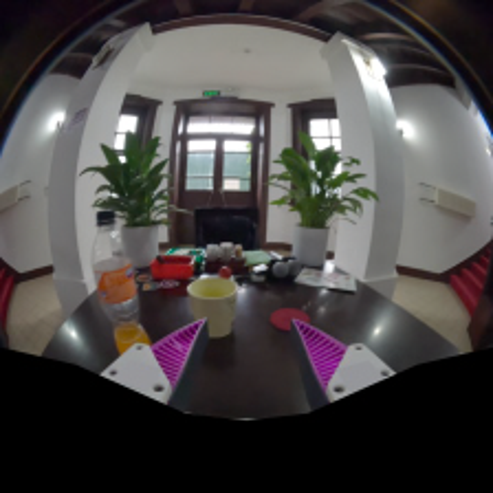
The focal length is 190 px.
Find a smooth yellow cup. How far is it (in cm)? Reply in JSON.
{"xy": [221, 307], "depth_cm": 31.3}
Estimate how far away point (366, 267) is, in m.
1.203
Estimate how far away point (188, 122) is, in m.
3.301
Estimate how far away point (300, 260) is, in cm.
76.5
